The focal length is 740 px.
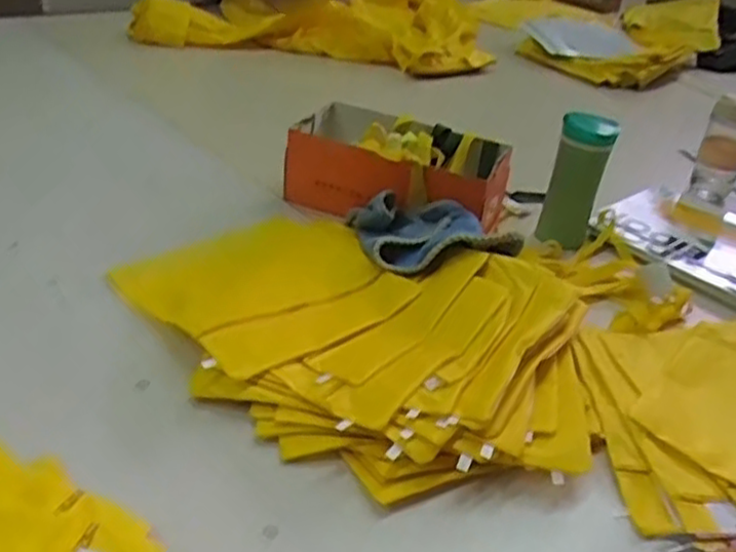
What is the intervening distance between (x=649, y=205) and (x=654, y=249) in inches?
5.36

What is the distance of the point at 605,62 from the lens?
187.7 cm

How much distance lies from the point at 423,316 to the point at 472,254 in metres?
0.10

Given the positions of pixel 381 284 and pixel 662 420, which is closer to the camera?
pixel 662 420

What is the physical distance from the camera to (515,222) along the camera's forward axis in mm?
1174

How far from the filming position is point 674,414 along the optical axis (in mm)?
803

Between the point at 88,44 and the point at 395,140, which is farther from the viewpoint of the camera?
the point at 88,44

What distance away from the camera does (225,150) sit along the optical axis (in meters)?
1.64

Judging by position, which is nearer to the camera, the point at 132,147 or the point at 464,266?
the point at 464,266

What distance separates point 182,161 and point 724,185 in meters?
1.08

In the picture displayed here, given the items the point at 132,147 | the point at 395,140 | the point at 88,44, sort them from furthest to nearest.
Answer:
the point at 88,44 > the point at 132,147 > the point at 395,140

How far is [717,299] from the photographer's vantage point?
103.4 centimetres

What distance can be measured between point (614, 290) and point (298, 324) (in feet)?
1.57

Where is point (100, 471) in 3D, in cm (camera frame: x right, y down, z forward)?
(-24.9, 18.2, 69.1)

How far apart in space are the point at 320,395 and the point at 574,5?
6.189 feet

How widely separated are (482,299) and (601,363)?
0.15 meters

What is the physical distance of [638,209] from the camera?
121.3 centimetres

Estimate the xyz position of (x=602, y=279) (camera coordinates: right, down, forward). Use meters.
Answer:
(0.336, 0.005, 1.067)

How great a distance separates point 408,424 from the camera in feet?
2.19

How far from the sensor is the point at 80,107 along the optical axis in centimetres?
116.8

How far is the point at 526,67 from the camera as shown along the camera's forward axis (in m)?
1.94

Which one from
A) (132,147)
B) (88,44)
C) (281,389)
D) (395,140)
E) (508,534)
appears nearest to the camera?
(508,534)

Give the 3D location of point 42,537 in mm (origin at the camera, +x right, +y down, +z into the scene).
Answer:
(-251, 201, 572)
